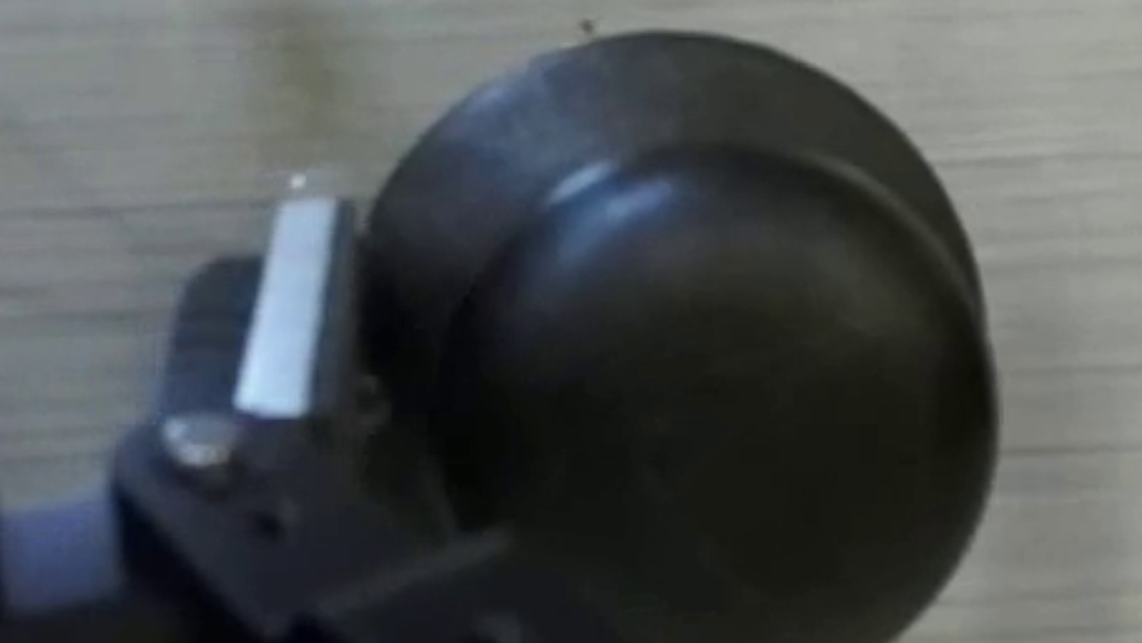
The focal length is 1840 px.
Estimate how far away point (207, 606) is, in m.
0.107
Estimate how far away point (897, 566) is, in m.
0.159
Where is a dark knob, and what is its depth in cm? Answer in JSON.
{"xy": [741, 362], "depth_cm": 15.4}
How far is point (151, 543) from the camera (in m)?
0.112
